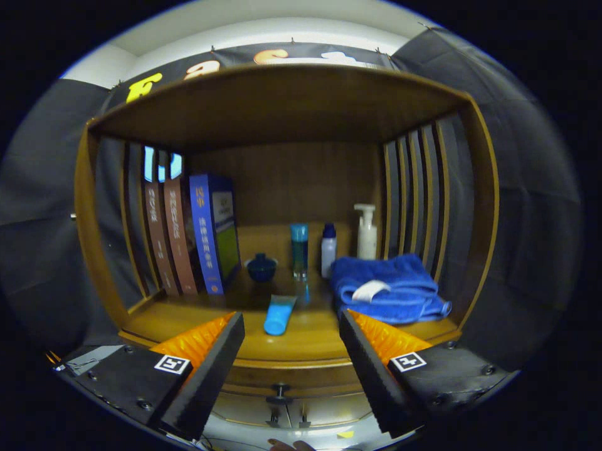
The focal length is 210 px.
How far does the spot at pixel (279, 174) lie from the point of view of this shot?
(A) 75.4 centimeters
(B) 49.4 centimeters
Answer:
B
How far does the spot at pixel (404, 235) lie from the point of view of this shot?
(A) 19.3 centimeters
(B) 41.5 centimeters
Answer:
B
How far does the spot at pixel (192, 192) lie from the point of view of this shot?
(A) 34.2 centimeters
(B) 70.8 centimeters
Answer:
A
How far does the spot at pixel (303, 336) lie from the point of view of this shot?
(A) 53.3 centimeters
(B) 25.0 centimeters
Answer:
B
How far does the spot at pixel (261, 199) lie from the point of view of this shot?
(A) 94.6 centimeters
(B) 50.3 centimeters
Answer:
B
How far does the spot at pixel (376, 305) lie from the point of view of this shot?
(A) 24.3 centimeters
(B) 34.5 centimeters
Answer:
A
